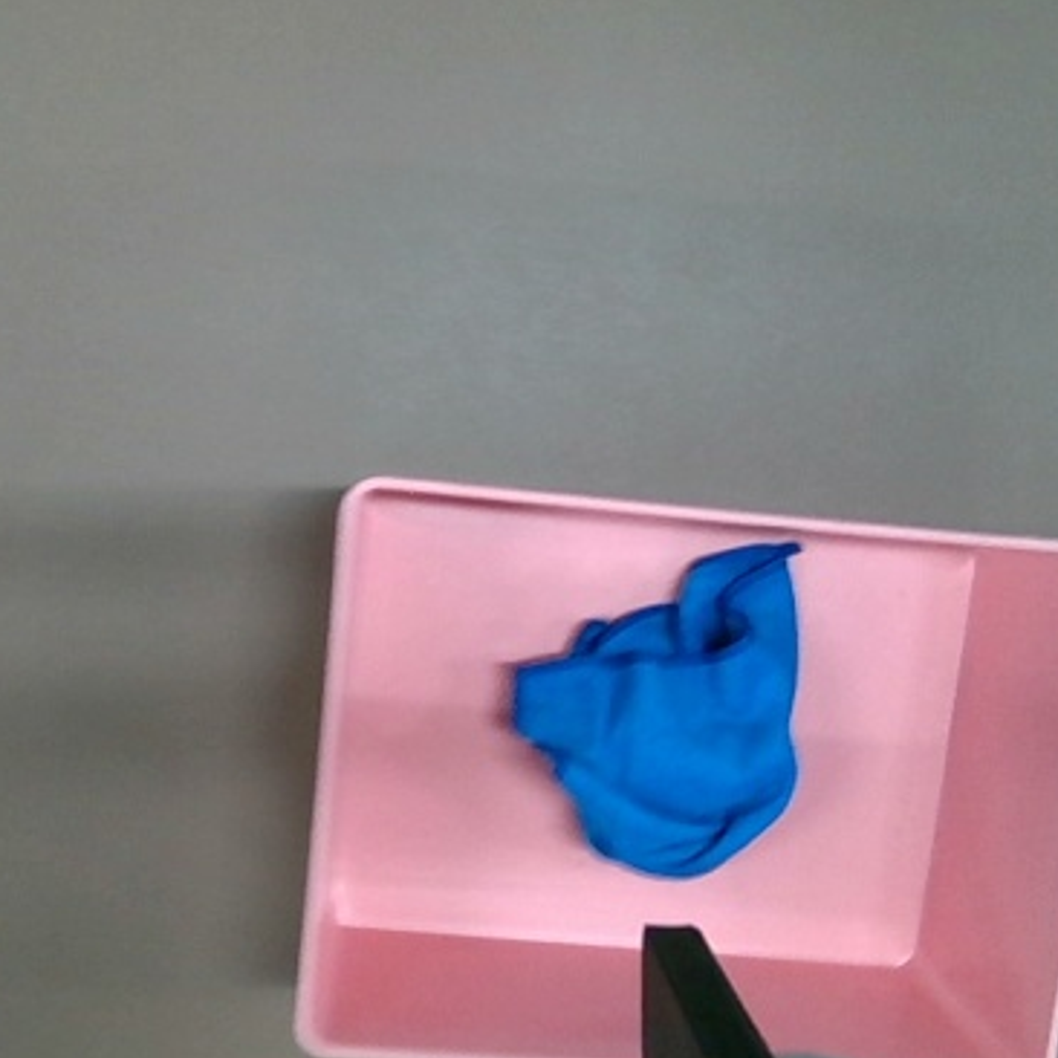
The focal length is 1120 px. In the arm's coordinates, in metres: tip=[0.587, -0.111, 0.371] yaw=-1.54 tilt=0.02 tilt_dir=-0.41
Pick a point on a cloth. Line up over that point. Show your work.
Cloth: at (657, 724)
Where the gripper would land: (346, 621)
Offset right in the picture ≈ 0.137 m
Offset up in the picture ≈ -0.058 m
Picture right, in the arm's axes = (cos(yaw), sin(yaw)) = (cos(-1.54), sin(-1.54)) = (0.031, -1.000)
Picture up, in the arm's axes = (-sin(yaw), cos(yaw)) = (1.000, 0.031)
Move = offset right × picture right + offset up × picture up = 0.137 × (0.031, -1.000) + (-0.058) × (1.000, 0.031) = (-0.054, -0.139) m
New position = tip + move = (0.587, -0.111) + (-0.054, -0.139) = (0.533, -0.250) m
Distance to move = √((-0.054)² + (-0.139)²) = 0.149 m
Lined up before moving (within 0.02 m)? 0.149 ≥ 0.02, so no
